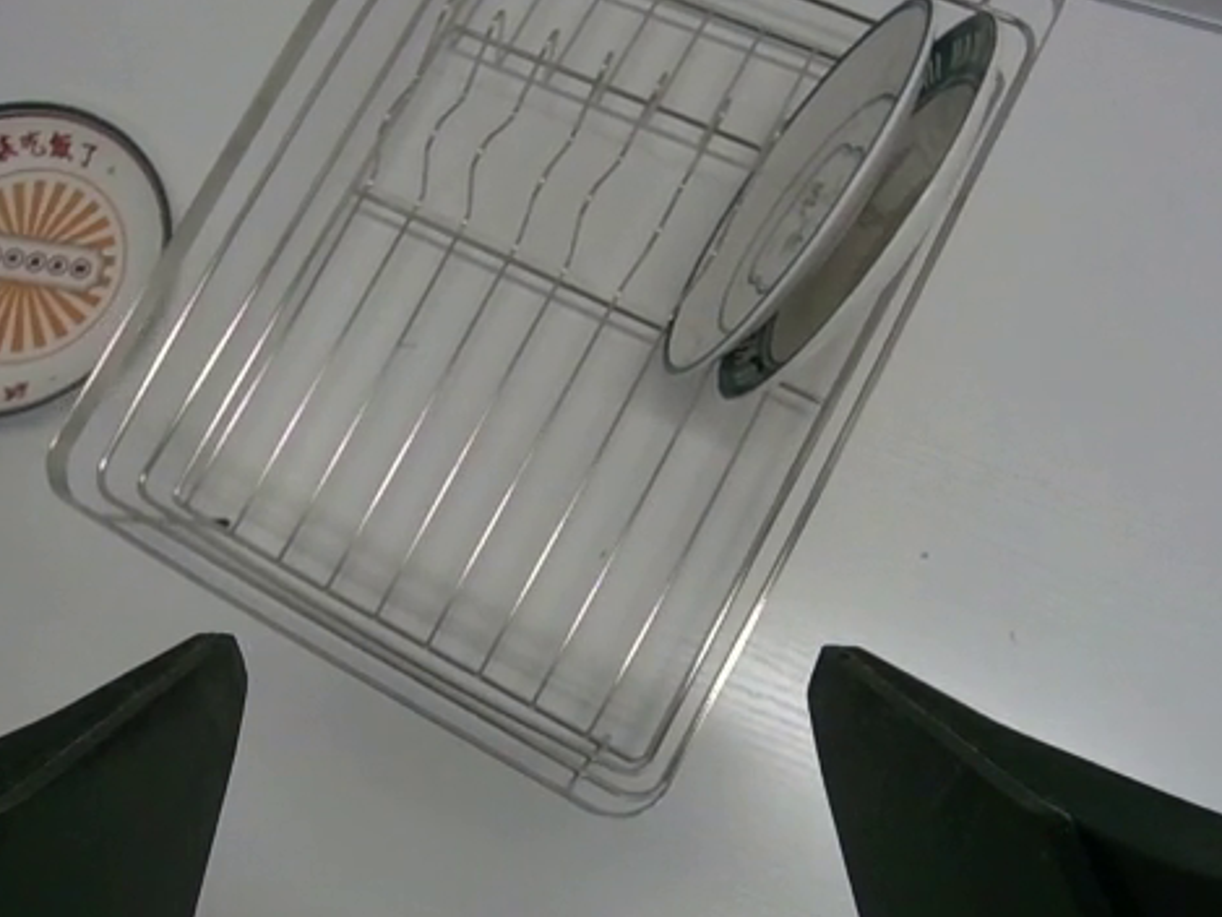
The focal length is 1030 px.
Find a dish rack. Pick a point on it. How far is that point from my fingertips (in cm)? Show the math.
Where the fingertips would meet: pixel (518, 667), depth ~ 14.9 cm
Dish rack: pixel (381, 407), depth ~ 55.0 cm
Forward = object depth - fingertip depth = 55.0 - 14.9 = 40.1 cm
Right of the fingertips ~ -8.1 cm
Down from the fingertips ~ -8.1 cm
Total distance = sqrt(forward**2 + right**2 + down**2) = sqrt(40.1**2 + (-8.1)**2 + (-8.1)**2) = 41.7 cm
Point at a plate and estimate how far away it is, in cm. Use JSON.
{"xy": [1, 243], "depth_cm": 60.1}
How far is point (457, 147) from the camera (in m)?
0.572
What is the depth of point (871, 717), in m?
0.123
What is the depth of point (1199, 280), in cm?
49.7
